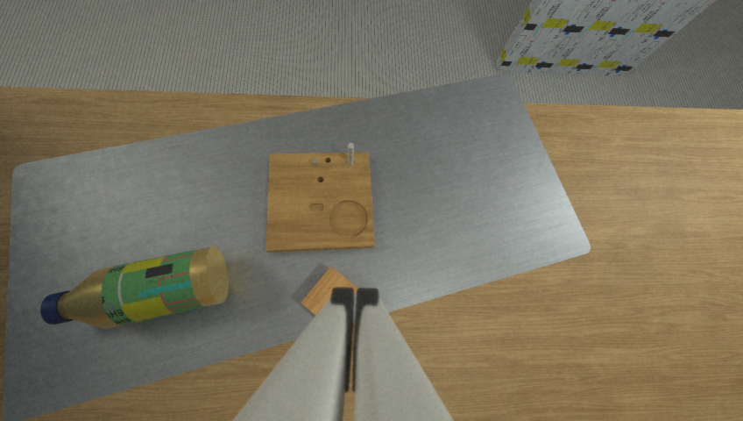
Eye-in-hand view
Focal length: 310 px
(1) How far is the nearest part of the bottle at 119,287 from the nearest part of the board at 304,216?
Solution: approx. 1.8 inches
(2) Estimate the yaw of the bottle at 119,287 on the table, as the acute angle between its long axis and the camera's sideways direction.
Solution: approx. 13°
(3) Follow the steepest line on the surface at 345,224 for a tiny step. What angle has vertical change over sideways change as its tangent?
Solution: approx. 0°
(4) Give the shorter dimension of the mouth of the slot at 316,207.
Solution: approx. 0.4 inches
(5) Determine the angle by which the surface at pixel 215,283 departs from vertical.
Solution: approx. 0°
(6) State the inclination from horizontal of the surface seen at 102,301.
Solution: approx. 15°
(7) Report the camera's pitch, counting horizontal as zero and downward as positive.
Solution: approx. 72°
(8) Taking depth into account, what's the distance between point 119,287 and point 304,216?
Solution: approx. 7.4 inches
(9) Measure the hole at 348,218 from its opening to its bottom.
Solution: approx. 0.2 inches
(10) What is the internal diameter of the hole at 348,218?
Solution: approx. 1.8 inches
